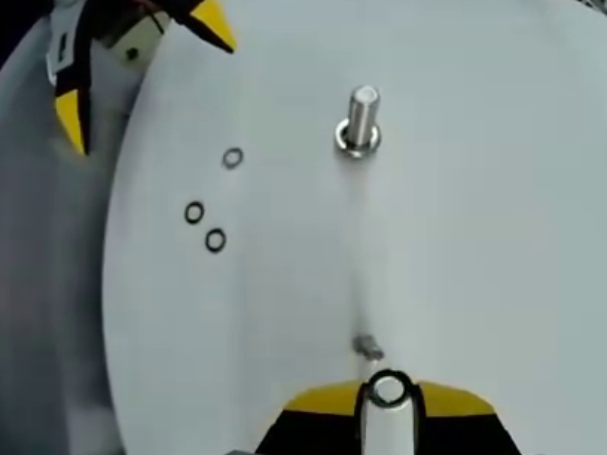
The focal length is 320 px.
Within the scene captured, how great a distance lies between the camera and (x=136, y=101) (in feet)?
0.97

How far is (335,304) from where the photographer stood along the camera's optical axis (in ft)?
0.72

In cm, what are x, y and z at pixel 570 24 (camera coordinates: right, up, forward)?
(41.2, 36.4, 30.2)

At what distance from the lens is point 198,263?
0.24 m

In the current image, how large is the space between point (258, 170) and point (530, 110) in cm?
28.1

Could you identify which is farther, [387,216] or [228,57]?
[228,57]

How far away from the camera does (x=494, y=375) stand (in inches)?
7.55

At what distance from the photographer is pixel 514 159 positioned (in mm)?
240

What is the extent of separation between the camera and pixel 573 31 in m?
0.30

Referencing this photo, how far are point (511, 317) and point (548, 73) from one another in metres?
0.31

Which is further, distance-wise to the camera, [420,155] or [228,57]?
[228,57]

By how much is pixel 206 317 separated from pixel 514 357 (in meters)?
0.24

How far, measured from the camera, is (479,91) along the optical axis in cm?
26.3

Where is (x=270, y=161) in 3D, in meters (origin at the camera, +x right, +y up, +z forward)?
(-0.029, 0.054, 0.256)

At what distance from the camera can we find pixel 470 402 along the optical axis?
0.247 feet

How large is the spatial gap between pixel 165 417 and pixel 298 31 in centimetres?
38.7

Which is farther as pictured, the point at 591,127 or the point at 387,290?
the point at 591,127

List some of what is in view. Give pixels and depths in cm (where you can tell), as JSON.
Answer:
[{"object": "small washer", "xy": [389, 390]}, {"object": "small upright bolt", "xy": [369, 348]}, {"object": "large upright bolt", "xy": [362, 122], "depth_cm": 20.9}]
